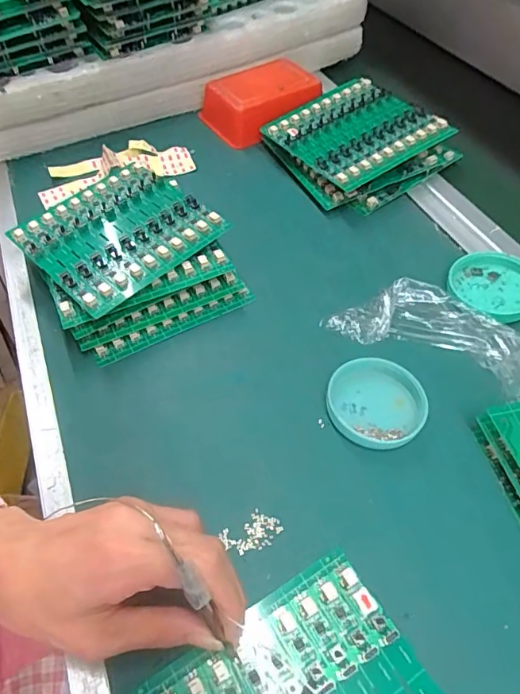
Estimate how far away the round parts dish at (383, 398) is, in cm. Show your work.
Edges: (325, 403), (428, 403)
Physical size ≈ 7.1 cm
Apparent size = 428 − 325 = 103 px
Focal length ≈ 480 px
Distance = focal length × physical size ÷ apparent size = 480 × 7.1 ÷ 103 = 33.1 cm
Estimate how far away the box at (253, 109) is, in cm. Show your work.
Edges: (211, 130), (298, 64)
Physical size ≈ 12.6 cm
Apparent size = √((298 − 211)² + (130 − 64)²) = 109 px
Distance = focal length × physical size ÷ apparent size = 480 × 12.6 ÷ 109 = 55.5 cm
